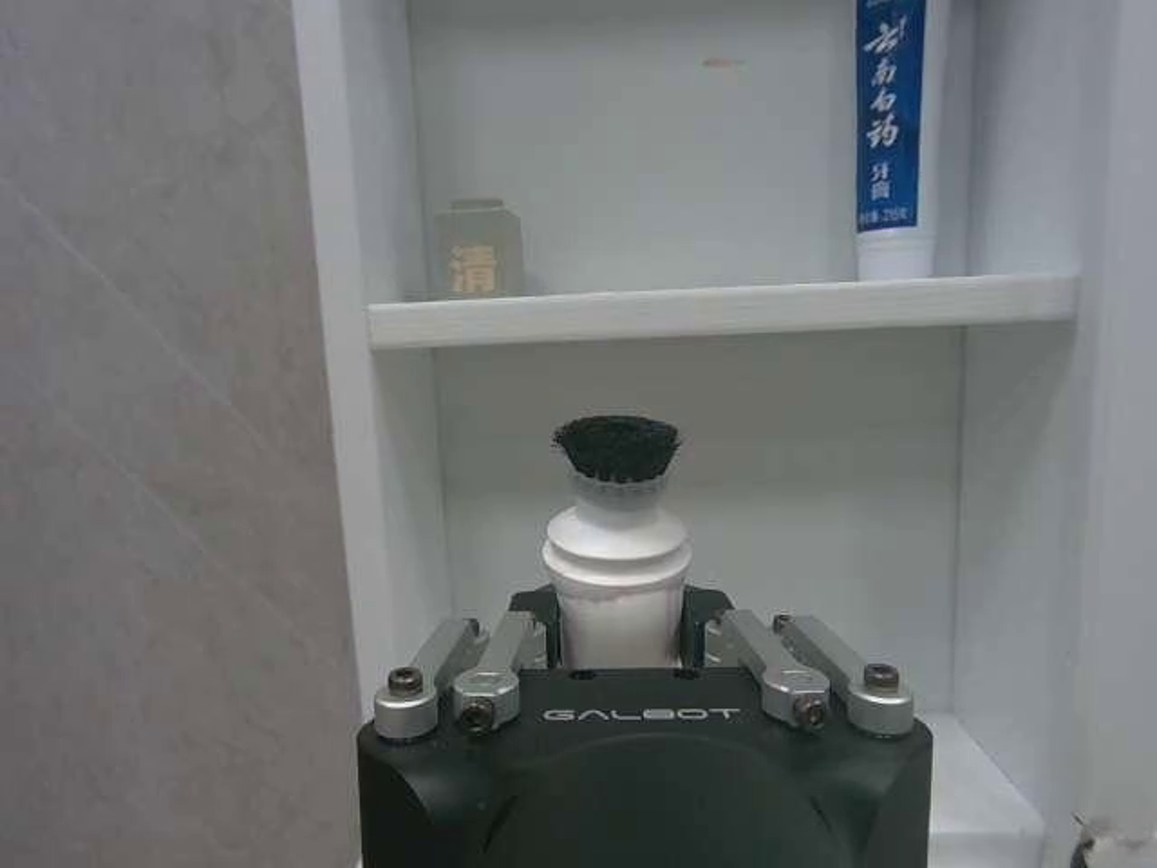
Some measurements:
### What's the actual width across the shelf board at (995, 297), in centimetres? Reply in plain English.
Width-wise, the shelf board at (995, 297) comes in at 1.6 centimetres.

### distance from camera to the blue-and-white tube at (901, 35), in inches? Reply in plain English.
The estimated depth of the blue-and-white tube at (901, 35) from the camera is 11.8 inches.

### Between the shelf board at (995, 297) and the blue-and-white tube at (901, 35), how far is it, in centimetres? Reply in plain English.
The blue-and-white tube at (901, 35) and the shelf board at (995, 297) are 13.0 centimetres apart.

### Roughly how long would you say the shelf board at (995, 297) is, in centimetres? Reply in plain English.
The length of the shelf board at (995, 297) is about 25.8 centimetres.

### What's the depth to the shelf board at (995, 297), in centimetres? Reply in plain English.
The shelf board at (995, 297) is at a depth of 25.7 centimetres.

